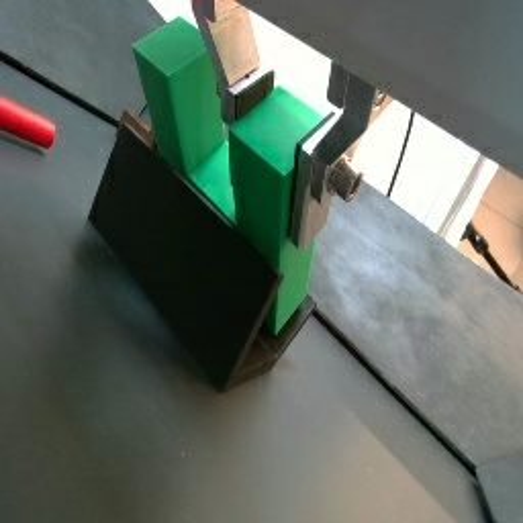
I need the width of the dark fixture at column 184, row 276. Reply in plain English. To fit around the dark fixture at column 184, row 276, the fingers should spread 52 mm.
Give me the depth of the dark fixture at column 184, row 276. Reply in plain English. The dark fixture at column 184, row 276 has a depth from the camera of 158 mm.
